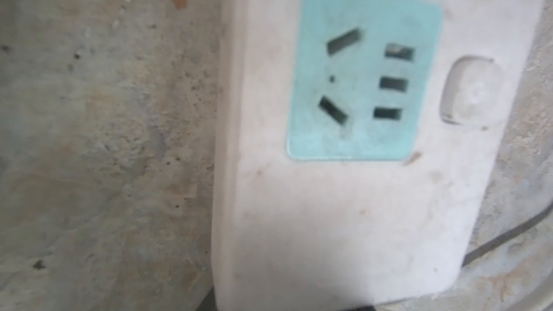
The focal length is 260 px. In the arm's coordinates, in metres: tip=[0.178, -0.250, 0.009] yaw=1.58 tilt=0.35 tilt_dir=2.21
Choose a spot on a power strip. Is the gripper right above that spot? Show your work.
Power strip: pixel (379, 18)
Going straight down, the gripper lands at: (272, 271)
Offset right in the picture ≈ 0.014 m
Offset up in the picture ≈ 0.083 m
Picture right, in the arm's axes = (cos(yaw), sin(yaw)) = (cos(1.58), sin(1.58)) = (-0.009, 1.000)
Picture up, in the arm's axes = (-sin(yaw), cos(yaw)) = (-1.000, -0.009)
Move = offset right × picture right + offset up × picture up = 0.014 × (-0.009, 1.000) + 0.083 × (-1.000, -0.009) = (-0.083, 0.013) m
Target = tip + move = (0.178, -0.250) + (-0.083, 0.013) = (0.095, -0.237) m
Distance to move = √((-0.083)² + 0.013²) = 0.084 m
Lined up (within 0.02 m)? 0.084 ≥ 0.02, so no
